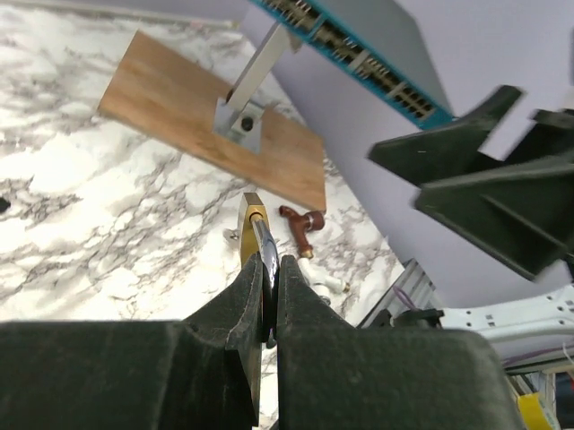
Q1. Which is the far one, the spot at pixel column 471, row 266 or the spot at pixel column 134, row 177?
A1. the spot at pixel column 471, row 266

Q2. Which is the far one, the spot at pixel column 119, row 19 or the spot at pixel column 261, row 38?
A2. the spot at pixel column 261, row 38

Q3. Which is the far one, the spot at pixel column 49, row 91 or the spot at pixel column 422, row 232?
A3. the spot at pixel column 422, row 232

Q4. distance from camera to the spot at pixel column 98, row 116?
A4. around 512 mm

